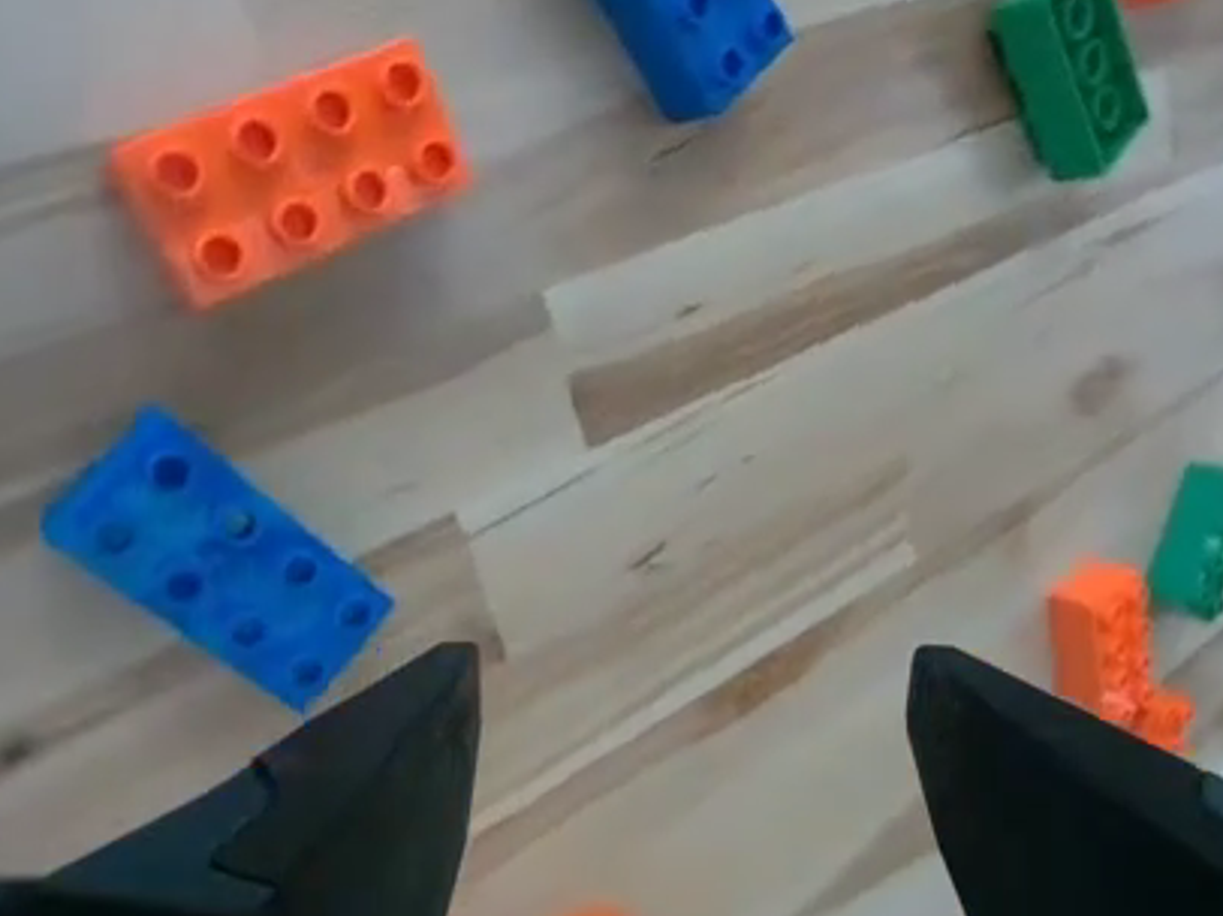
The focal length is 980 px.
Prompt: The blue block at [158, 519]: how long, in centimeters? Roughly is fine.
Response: 7cm

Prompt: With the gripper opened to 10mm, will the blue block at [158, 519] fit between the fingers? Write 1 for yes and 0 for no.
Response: 0

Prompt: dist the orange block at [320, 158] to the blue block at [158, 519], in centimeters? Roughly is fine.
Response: 8cm

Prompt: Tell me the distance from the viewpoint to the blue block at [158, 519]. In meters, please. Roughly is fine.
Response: 0.19m

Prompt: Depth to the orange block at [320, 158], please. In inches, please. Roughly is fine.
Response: 8in

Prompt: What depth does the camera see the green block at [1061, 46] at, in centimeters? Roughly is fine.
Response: 31cm

